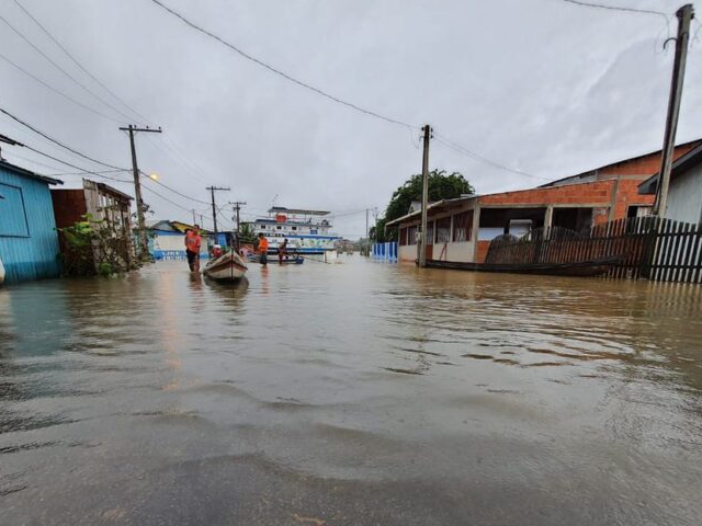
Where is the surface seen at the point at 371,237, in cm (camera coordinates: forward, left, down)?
(6343, -361, -476)

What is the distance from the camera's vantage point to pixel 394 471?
129 centimetres

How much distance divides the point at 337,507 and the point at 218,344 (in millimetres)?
2292

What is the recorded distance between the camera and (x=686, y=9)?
7948mm

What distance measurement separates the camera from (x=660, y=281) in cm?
837

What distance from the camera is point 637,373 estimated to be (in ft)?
7.58

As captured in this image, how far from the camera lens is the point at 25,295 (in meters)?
6.34

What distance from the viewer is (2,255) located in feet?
26.7

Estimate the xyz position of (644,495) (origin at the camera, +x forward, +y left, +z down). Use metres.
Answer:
(1.17, -0.98, 0.78)

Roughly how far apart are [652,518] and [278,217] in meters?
68.1

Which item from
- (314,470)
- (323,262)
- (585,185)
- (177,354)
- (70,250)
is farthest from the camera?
(323,262)

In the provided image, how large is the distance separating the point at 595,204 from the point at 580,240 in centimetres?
554

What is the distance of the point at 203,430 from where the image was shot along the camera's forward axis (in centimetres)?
159

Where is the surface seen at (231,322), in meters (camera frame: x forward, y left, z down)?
(4.09, 1.42, 0.71)

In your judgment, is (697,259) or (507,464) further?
(697,259)

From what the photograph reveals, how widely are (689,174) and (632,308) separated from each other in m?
8.38

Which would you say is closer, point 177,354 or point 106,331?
point 177,354

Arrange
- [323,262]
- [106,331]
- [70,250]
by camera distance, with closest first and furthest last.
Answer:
[106,331]
[70,250]
[323,262]

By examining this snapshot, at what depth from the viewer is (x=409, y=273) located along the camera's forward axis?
13.8 metres

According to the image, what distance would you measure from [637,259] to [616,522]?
401 inches

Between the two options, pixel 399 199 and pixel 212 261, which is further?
pixel 399 199

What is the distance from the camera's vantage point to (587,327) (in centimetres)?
372

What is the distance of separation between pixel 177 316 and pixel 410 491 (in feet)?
13.6
